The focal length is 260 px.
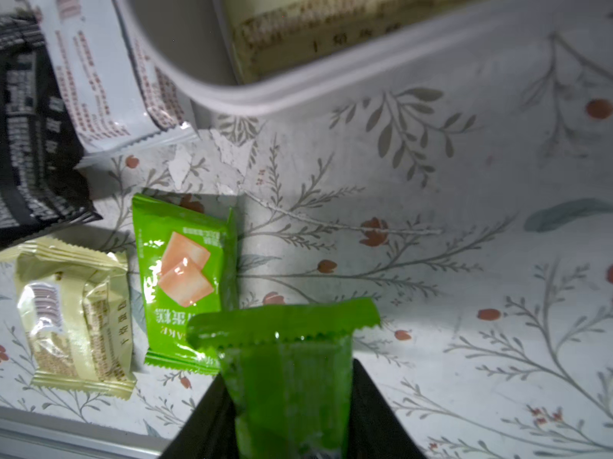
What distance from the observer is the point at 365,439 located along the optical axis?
0.065m

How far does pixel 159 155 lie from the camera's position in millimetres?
110

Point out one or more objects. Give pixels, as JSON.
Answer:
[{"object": "green cookie packet", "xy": [290, 357]}]

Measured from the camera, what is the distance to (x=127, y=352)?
0.143 meters

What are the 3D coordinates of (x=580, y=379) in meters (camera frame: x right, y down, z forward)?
(0.121, 0.062, 0.120)

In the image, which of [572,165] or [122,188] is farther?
[122,188]

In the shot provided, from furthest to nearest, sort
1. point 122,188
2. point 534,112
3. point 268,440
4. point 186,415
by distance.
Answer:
point 186,415 > point 122,188 > point 534,112 > point 268,440

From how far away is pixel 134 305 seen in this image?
0.451ft

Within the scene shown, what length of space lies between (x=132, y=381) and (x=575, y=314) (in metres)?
0.220

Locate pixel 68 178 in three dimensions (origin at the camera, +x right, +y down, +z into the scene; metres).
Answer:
(-0.104, -0.021, 0.107)

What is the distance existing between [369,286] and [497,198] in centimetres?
5.9

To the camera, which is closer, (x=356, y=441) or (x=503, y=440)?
(x=356, y=441)

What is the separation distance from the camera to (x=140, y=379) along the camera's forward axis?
0.155m

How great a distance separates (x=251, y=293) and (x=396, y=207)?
76mm

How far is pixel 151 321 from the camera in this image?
4.71 inches

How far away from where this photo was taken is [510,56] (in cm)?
8.6

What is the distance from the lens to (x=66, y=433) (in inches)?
7.13

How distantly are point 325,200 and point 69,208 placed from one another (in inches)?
4.01
